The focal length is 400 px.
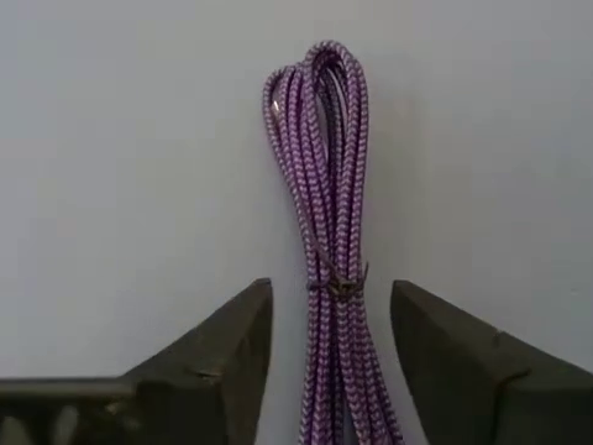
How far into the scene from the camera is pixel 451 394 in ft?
0.173

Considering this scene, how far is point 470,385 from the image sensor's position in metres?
0.055

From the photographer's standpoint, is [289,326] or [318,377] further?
[318,377]

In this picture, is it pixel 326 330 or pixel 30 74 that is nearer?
pixel 326 330

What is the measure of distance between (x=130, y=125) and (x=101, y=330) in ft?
0.235

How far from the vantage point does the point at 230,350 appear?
0.064 meters

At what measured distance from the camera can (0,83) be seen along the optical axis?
143 mm

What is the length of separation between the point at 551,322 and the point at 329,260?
0.288ft

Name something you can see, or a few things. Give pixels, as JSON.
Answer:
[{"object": "purple braided USB-C cable", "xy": [329, 186]}]

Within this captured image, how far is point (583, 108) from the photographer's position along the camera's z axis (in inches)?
6.59

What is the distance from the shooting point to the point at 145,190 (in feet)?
0.454

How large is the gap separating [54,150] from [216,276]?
7.2 centimetres

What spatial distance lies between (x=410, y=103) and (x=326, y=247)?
76mm

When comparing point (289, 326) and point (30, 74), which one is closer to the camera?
point (289, 326)

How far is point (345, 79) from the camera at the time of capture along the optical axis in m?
0.130

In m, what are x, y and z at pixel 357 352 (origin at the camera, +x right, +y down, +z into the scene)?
(0.017, 0.036, 0.110)

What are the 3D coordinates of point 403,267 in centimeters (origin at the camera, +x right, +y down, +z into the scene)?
(3.8, 1.6, 14.1)

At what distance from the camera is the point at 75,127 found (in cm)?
14.2
